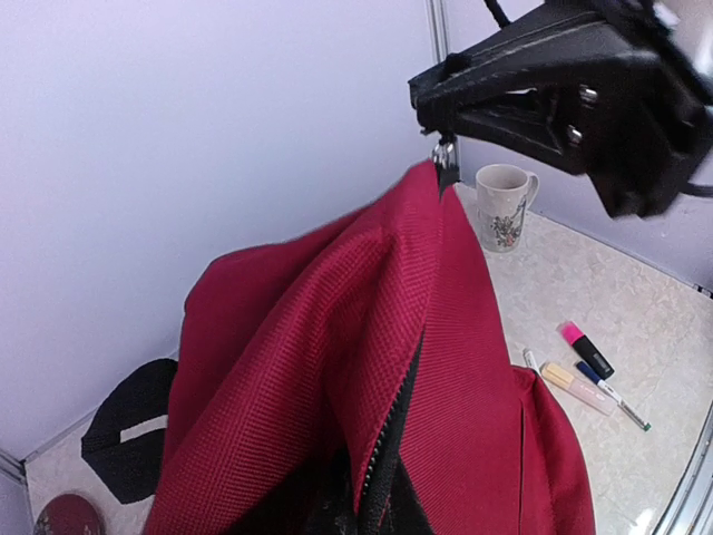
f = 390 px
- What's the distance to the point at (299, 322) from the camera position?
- 9.0 cm
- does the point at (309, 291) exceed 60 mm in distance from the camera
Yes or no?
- Yes
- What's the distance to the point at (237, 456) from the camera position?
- 7.5 cm
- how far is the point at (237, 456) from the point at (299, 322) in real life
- 3.4 cm
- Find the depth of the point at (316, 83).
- 63.4 cm
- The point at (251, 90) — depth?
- 56.6 cm
